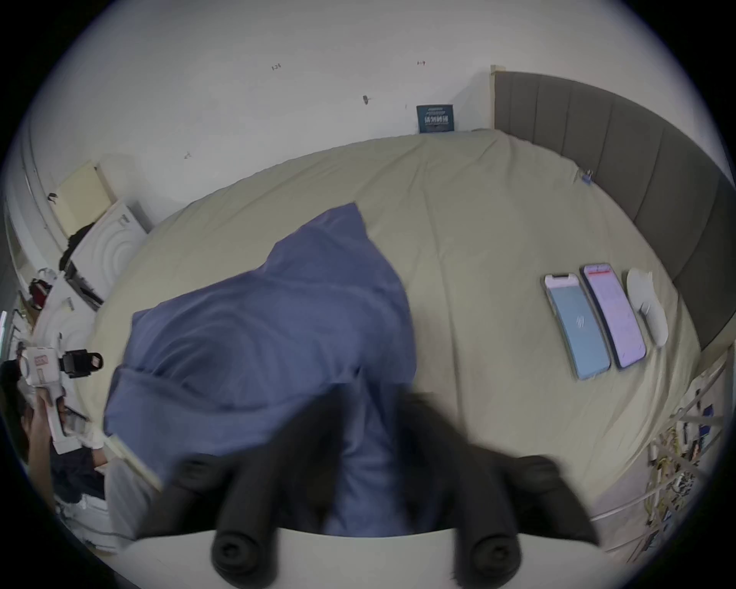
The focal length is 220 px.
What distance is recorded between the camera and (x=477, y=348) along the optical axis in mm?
216

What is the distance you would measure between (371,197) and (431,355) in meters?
0.363

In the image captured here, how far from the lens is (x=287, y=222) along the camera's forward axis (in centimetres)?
47.8

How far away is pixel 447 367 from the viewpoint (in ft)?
0.700

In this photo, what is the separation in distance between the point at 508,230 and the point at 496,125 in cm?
80.5

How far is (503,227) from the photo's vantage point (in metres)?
0.303

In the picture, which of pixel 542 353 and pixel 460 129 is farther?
pixel 460 129

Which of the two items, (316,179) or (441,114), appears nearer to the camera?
(316,179)

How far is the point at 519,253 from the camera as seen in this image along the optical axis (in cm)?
26.9

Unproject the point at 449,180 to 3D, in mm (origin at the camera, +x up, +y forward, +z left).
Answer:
(254, 418, -179)

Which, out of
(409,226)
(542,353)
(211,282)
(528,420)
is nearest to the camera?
(528,420)

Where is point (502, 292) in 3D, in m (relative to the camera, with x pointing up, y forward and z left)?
(0.003, 0.245, -0.172)

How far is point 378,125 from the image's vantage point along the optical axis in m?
0.829

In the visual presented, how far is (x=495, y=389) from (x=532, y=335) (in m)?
0.080

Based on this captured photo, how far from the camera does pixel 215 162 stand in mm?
844

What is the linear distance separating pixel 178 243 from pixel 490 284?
1.174 m

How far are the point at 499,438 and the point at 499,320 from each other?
0.434 ft

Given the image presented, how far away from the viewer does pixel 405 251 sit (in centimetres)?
32.4

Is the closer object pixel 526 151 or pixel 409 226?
pixel 409 226

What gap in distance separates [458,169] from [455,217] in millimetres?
206

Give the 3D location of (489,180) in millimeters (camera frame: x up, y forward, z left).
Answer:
(251, 385, -266)

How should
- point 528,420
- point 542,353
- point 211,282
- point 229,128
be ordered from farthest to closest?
point 229,128, point 211,282, point 542,353, point 528,420

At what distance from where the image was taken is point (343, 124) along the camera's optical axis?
81.5cm
